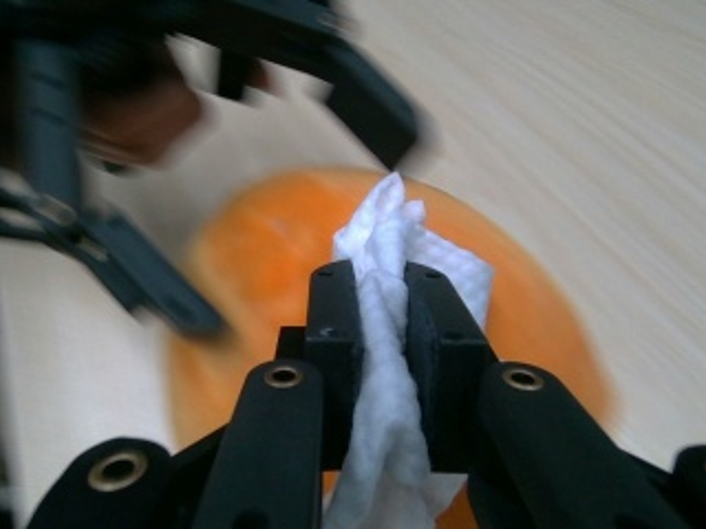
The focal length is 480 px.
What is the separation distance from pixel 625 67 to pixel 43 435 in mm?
417

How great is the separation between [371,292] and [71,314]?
0.610ft

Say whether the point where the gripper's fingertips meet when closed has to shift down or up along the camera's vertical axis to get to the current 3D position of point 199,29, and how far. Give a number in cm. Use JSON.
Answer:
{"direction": "up", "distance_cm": 7.8}

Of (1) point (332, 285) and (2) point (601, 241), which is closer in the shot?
(1) point (332, 285)

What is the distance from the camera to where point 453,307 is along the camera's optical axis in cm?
8.2

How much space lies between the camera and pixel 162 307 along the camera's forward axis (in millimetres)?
112

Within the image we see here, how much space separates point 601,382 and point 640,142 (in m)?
0.173

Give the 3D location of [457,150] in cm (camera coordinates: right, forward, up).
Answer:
(6.3, 29.3, 6.9)

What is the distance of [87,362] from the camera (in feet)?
0.669

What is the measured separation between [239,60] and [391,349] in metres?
0.117

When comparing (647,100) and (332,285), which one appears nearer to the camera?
(332,285)

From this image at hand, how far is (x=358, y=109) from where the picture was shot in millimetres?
151

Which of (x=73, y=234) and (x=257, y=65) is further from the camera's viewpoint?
(x=257, y=65)

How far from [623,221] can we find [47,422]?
293 millimetres

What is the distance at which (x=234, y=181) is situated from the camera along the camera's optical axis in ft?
0.894

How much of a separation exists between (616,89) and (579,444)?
349 millimetres

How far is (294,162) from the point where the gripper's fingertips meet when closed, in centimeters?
18.7

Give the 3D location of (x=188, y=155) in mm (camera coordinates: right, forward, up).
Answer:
(-100, 284, 66)

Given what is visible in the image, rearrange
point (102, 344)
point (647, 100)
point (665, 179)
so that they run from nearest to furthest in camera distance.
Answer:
point (102, 344)
point (665, 179)
point (647, 100)

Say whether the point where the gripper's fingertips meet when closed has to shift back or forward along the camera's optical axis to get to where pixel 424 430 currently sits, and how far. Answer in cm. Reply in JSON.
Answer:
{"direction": "back", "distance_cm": 3.8}

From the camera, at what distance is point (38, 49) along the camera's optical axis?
0.400 feet

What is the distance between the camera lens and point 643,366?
0.215 meters

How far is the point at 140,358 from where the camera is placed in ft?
0.676

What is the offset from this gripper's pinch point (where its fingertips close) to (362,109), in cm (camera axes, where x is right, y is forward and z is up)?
(0.1, 3.7, 5.5)

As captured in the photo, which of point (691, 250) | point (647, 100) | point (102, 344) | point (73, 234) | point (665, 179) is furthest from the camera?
point (647, 100)

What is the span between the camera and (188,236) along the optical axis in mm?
247

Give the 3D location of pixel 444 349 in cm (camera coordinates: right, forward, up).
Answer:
(1.3, 7.1, -1.2)
